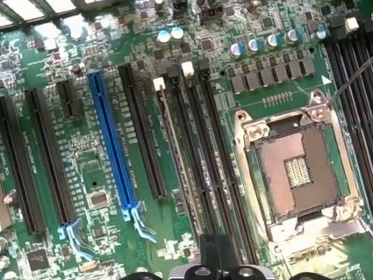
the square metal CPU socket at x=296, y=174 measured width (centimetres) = 8
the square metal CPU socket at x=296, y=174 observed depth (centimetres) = 24
